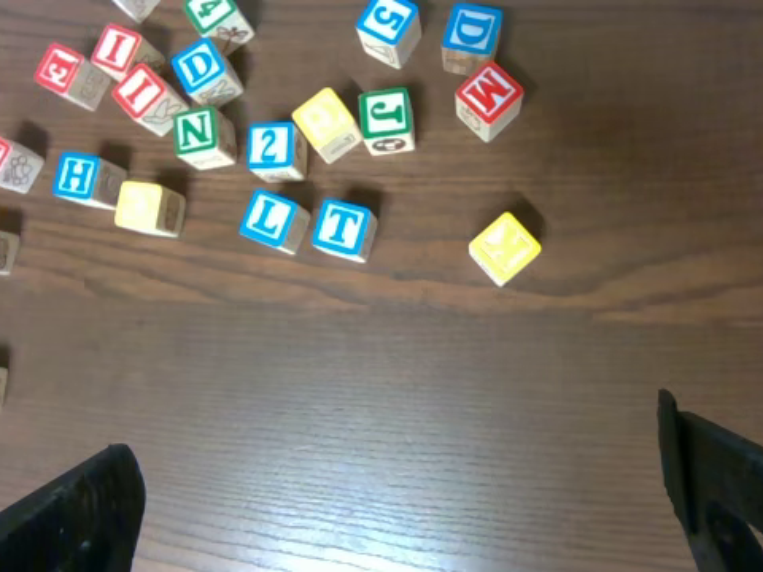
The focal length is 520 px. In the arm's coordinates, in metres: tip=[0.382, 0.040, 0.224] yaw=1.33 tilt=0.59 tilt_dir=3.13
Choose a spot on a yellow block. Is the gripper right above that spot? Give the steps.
Yellow block: pixel (504, 248)
Going straight down, the gripper lands at: (440, 394)
Offset right in the picture ≈ 0.038 m
Offset up in the picture ≈ 0.084 m
Picture right, in the arm's axes = (cos(yaw), sin(yaw)) = (cos(1.33), sin(1.33)) = (0.238, 0.971)
Picture up, in the arm's axes = (-sin(yaw), cos(yaw)) = (-0.971, 0.238)
Move = offset right · picture right + offset up · picture up = 0.038 · (0.238, 0.971) + 0.084 · (-0.971, 0.238) = (-0.073, 0.057) m
New position = tip + move = (0.382, 0.040) + (-0.073, 0.057) = (0.309, 0.097) m
Distance to move = √((-0.073)² + 0.057²) = 0.093 m
Lined up (within 0.02 m)? 0.093 ≥ 0.02, so no
